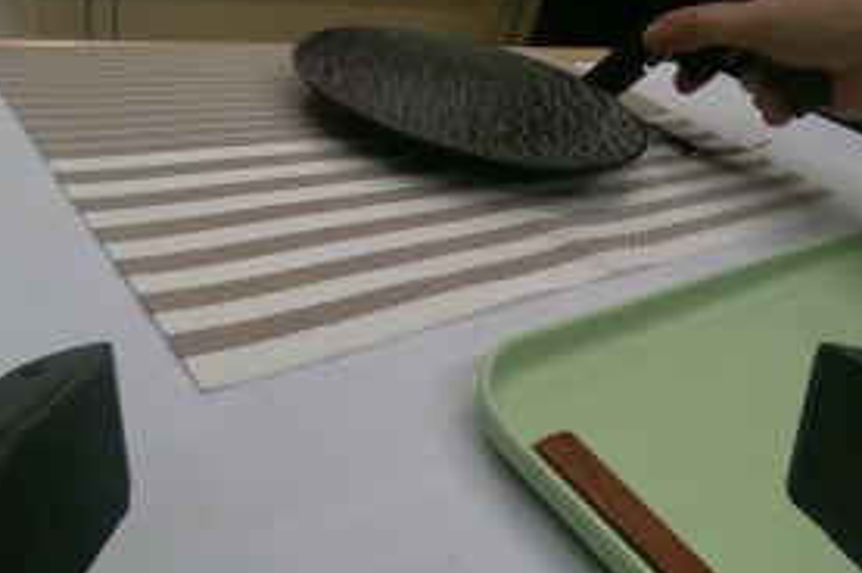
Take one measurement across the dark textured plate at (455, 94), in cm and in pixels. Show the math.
Physical size ≈ 20.1 cm
Opposite edges: (297, 50), (641, 148)
Size in the image = √((641 - 297)² + (148 - 50)²) = 358 px
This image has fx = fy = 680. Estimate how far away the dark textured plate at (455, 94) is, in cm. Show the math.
Depth = focal length · physical size / size in the image = 680 · 20.1 / 358 = 38.2 cm
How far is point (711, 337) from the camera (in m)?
0.267
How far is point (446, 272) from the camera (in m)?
0.269
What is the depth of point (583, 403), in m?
0.219
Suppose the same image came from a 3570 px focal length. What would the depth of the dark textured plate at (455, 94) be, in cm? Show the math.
Depth = focal length · physical size / size in the image = 3570 · 20.1 / 358 = 200.4 cm
